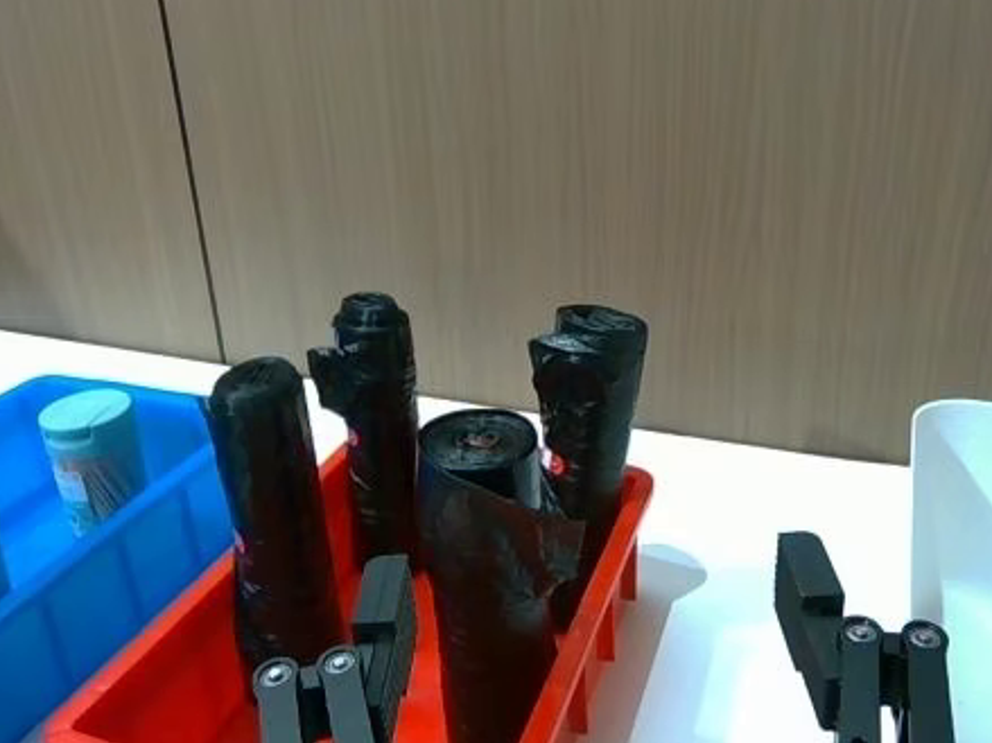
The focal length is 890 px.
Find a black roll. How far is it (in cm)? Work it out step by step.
Pixel: (258, 427)
Edges: (233, 520), (322, 507)
Apparent size = √((322 − 233)² + (520 − 507)²) = 90 px
True size ≈ 3.7 cm
Depth = focal length × true size / apparent size = 890 × 3.7 / 90 = 36.6 cm
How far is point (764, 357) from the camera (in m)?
0.612
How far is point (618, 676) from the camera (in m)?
0.438
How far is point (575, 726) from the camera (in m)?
0.392
